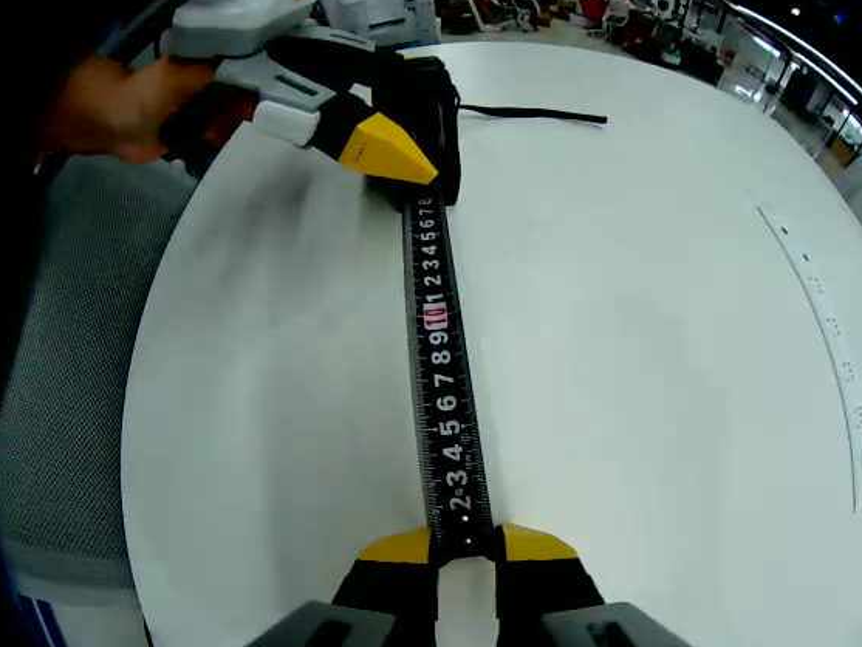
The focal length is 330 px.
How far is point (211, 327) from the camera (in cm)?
16.5
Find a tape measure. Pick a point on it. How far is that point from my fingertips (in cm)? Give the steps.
Where the fingertips would meet: at (478, 520), depth ≈ 12.5 cm
Tape measure: at (454, 477), depth ≈ 10.9 cm
Ahead = object depth − fingertip depth = 10.9 − 12.5 = -1.6 cm
Right of the fingertips ≈ -0.9 cm
Down from the fingertips ≈ -2.5 cm
Straight-line distance = √(ahead² + right² + down²) = √((-1.6)² + (-0.9)² + (-2.5)²) = 3.1 cm
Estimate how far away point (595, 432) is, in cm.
13.7
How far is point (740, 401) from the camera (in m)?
0.136
